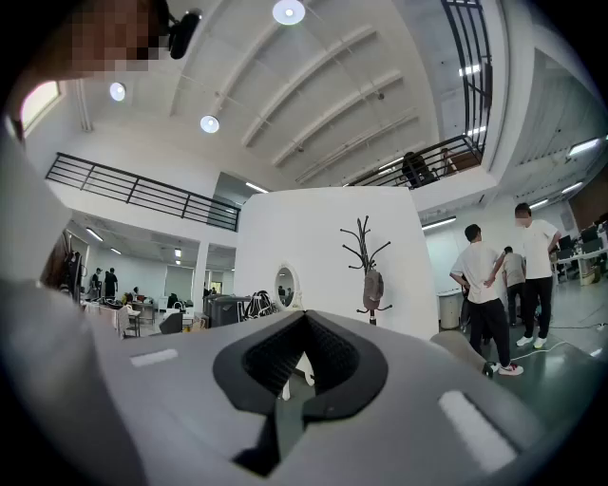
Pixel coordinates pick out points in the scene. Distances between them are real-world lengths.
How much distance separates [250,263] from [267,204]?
4.412ft

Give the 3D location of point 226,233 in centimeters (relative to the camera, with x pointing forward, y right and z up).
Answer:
(384.4, -231.8, 21.2)

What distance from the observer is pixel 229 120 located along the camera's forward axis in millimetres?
3797

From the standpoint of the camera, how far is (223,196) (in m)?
5.701

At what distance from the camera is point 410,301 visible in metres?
0.958

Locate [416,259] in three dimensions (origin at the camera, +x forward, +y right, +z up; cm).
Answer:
(100.4, 90.2, -15.1)

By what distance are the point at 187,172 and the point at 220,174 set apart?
4.150 ft

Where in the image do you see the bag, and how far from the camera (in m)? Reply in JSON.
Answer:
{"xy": [372, 289], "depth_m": 0.861}

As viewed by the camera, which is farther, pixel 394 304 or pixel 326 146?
pixel 326 146

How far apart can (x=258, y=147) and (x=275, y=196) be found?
3.866 m

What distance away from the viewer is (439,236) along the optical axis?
8.978 feet

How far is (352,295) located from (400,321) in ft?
1.623

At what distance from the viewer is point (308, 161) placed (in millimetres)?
5842

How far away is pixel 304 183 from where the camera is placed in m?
7.019

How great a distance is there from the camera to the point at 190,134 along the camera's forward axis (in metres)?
3.448

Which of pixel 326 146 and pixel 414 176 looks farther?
pixel 326 146

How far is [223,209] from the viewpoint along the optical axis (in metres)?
4.118

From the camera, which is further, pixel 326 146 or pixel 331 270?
pixel 326 146
